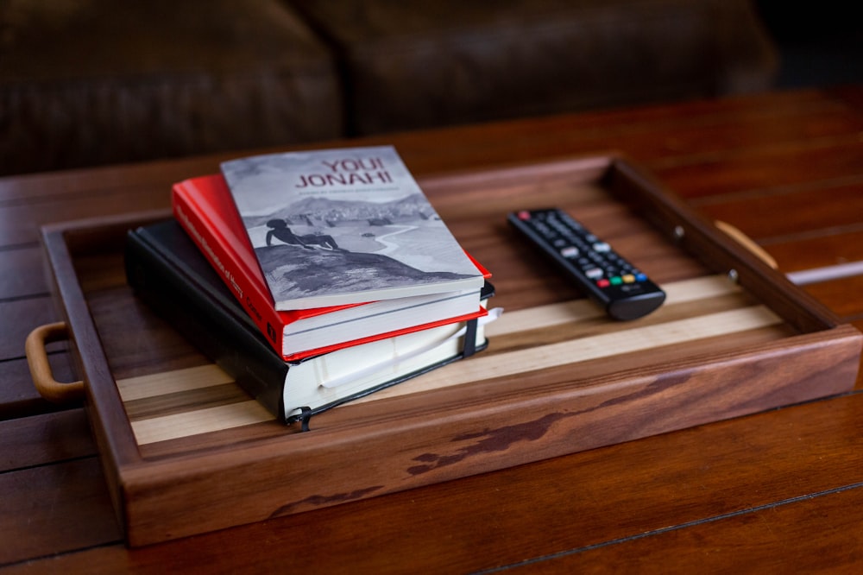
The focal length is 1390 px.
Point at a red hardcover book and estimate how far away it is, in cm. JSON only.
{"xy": [299, 325], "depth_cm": 82.0}
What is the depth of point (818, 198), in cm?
125.6
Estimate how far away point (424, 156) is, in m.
1.313
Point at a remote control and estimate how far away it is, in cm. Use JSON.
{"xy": [590, 263], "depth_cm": 100.1}
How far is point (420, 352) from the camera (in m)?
0.880
